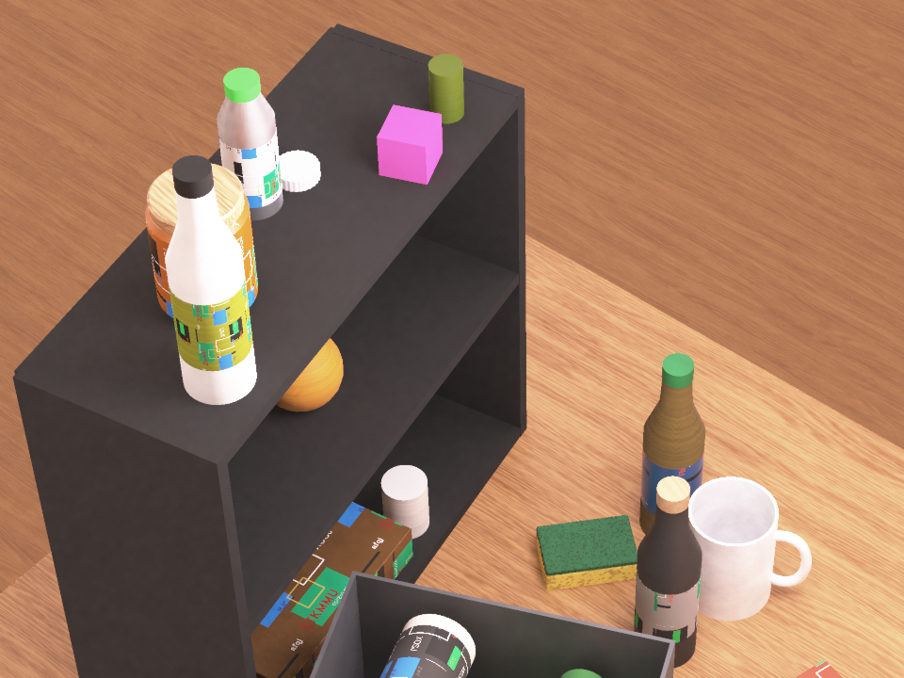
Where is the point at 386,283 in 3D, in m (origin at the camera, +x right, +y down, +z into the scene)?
(-0.064, -0.053, 2.465)

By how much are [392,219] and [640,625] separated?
0.486m

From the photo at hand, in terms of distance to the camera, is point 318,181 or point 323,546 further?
point 323,546

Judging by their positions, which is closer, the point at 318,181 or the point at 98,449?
the point at 98,449

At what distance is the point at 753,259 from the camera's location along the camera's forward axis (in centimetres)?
389.1

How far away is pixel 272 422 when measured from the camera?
7.691 ft

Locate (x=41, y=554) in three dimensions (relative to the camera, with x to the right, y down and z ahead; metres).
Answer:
(-0.569, 0.299, 3.524)

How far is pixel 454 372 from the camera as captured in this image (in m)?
2.628

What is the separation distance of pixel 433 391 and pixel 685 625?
1.063 ft

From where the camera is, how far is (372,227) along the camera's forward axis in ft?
7.198

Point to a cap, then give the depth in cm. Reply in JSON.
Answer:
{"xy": [298, 170], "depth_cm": 222.9}

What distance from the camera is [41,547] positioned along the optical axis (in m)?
3.532

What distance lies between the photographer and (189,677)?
2.268m

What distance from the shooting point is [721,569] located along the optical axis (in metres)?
2.416

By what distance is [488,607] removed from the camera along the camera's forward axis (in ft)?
7.491

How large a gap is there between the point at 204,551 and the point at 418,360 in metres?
0.369

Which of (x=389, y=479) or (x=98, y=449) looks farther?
(x=389, y=479)

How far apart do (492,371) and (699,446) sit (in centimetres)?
25.6
